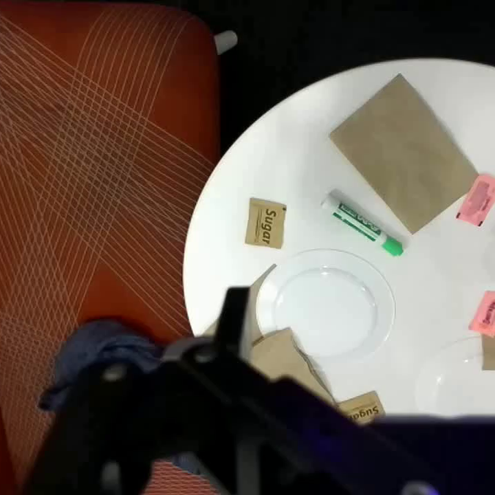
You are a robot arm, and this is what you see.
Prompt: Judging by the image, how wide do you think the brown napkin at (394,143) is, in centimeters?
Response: Around 10.5 cm across.

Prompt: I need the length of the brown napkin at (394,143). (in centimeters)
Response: I'd say 16.2 cm.

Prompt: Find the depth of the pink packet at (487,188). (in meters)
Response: That's 0.611 m.

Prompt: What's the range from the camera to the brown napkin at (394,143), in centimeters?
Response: Close to 59.8 cm.

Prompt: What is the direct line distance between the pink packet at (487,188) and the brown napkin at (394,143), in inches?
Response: I'd say 5.0 in.

